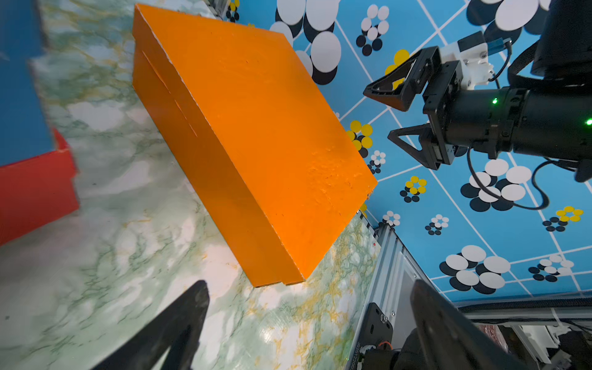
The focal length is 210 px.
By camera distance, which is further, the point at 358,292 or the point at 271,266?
the point at 358,292

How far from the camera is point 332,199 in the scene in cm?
30.5

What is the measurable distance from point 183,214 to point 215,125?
0.13m

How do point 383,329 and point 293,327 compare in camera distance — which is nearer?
point 293,327

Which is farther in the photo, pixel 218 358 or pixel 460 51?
pixel 460 51

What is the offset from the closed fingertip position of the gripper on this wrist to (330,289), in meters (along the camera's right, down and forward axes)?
(0.046, 0.147, 0.281)

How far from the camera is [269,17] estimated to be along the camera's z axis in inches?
20.27

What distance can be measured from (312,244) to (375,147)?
0.35 metres

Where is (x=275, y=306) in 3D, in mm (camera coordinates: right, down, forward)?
(-44, 182, 302)

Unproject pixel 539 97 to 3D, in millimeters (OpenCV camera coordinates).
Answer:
(197, -60, 174)

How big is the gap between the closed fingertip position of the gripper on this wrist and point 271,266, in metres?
0.17

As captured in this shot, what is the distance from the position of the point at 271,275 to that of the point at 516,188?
499 millimetres

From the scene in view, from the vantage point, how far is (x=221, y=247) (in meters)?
0.29

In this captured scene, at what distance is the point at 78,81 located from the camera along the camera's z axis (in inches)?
10.36

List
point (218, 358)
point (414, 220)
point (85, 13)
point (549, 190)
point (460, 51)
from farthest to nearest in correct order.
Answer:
point (414, 220) → point (549, 190) → point (85, 13) → point (460, 51) → point (218, 358)

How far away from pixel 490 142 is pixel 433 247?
0.44m

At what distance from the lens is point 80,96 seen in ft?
0.85

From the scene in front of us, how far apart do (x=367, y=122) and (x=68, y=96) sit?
0.51 metres

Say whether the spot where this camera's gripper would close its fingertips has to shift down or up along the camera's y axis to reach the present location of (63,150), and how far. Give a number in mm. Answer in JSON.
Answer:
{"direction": "up", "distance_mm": 65}

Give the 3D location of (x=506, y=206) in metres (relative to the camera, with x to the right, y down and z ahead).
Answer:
(0.422, 0.065, 0.435)

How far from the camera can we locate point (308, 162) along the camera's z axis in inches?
12.05

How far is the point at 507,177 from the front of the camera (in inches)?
16.33

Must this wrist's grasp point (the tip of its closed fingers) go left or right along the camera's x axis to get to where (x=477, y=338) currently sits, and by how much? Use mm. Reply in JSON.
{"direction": "right", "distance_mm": 52}

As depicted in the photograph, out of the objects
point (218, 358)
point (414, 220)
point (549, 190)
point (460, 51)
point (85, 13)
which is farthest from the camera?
point (414, 220)

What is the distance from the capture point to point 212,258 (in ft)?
0.91

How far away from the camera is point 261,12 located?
1.698 feet

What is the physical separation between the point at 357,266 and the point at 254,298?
240 mm
